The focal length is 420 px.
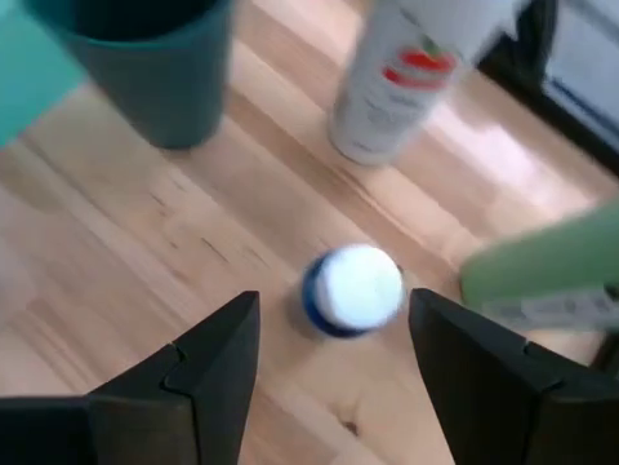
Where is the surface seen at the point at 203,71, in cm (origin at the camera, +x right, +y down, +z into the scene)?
(-4.4, -6.7, 17.3)

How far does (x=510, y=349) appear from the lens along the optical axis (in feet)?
0.23

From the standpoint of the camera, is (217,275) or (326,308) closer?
(326,308)

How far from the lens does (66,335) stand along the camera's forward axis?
212 millimetres

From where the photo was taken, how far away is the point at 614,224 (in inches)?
5.74

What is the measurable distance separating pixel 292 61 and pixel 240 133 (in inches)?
2.39

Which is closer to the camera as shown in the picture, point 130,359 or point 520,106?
point 130,359

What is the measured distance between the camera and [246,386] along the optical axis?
0.293ft

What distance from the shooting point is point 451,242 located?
0.25m

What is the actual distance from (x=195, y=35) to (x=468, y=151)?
18.8cm

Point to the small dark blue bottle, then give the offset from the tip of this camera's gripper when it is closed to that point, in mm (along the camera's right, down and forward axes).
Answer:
(352, 291), offset (5, 0, 26)

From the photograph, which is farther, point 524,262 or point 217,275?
point 217,275

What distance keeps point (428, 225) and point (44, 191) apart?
0.22m

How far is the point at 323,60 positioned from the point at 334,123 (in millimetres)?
57

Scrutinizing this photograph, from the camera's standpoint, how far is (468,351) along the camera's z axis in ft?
0.25

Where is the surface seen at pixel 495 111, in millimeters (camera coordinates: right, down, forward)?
(123, -80, 278)

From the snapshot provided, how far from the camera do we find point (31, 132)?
235 mm

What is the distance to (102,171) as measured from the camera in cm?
23.5
